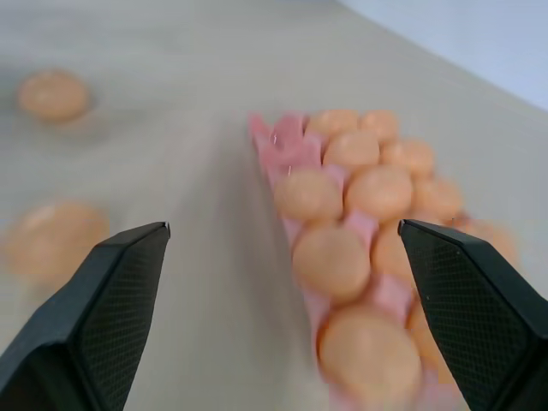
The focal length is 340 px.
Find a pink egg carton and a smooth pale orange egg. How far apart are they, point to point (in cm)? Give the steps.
Pink egg carton: pixel (284, 149), depth ≈ 26.6 cm
Smooth pale orange egg: pixel (354, 150), depth ≈ 24.9 cm
Offset in the image plane ≈ 5.1 cm
Depth offset = 26.6 − 24.9 = 1.7 cm
Distance = √(offset in the image plane² + depth offset²) = √(5.1² + 1.7²) = 5.4 cm
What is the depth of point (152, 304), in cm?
8.7
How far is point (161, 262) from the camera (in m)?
0.096
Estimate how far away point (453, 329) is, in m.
0.074
